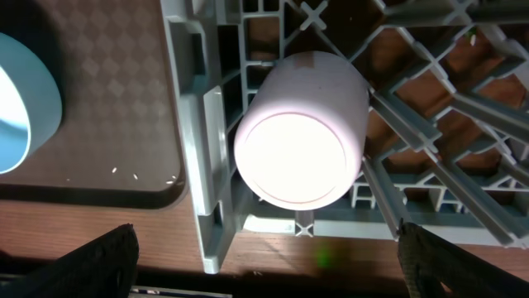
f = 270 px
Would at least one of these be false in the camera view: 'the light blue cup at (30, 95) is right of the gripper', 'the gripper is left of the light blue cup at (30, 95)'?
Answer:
yes
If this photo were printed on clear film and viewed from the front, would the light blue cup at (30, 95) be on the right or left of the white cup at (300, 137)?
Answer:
left
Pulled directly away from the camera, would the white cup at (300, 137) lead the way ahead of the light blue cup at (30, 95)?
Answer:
no
